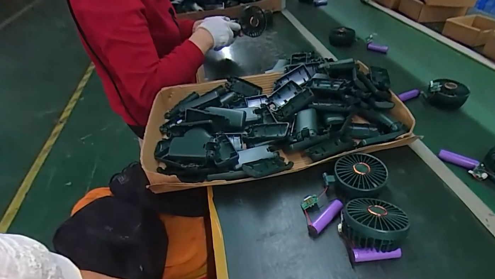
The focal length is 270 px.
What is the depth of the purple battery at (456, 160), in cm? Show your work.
Edge pixels: (438, 153), (477, 166)
Actual size ~ 7.8 cm
Size in pixels = sqrt((477 - 438)**2 + (166 - 153)**2) = 41 px
Depth = focal length * actual size / size in pixels = 270 * 7.8 / 41 = 51.4 cm
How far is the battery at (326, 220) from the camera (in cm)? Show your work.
Edge pixels: (307, 219), (343, 206)
Actual size ~ 6.1 cm
Size in pixels = sqrt((343 - 307)**2 + (219 - 206)**2) = 38 px
Depth = focal length * actual size / size in pixels = 270 * 6.1 / 38 = 43.3 cm
